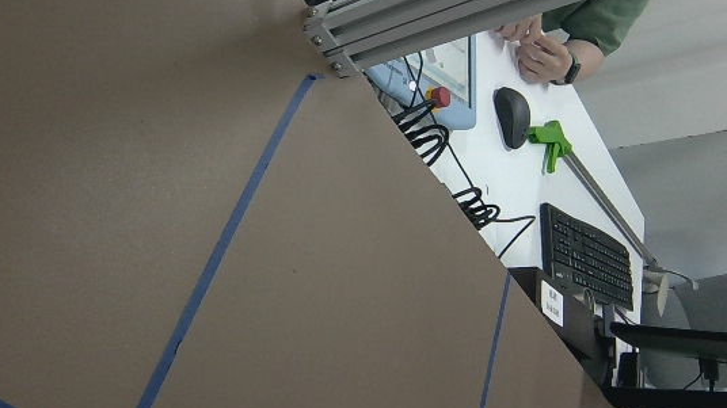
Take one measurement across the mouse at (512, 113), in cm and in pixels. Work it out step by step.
Actual span: about 10.1 cm
Edges: (506, 87), (521, 144)
Span in pixels = sqrt((521 - 506)^2 + (144 - 87)^2) = 59 px
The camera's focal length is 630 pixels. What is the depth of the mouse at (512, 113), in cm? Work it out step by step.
Distance from the camera = focal length * actual span / span in pixels = 630 * 10.1 / 59 = 107.8 cm
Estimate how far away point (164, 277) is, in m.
0.419
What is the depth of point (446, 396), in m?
0.637
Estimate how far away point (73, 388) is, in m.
0.361
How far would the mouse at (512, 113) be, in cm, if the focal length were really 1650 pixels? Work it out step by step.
Distance from the camera = focal length * actual span / span in pixels = 1650 * 10.1 / 59 = 282.5 cm
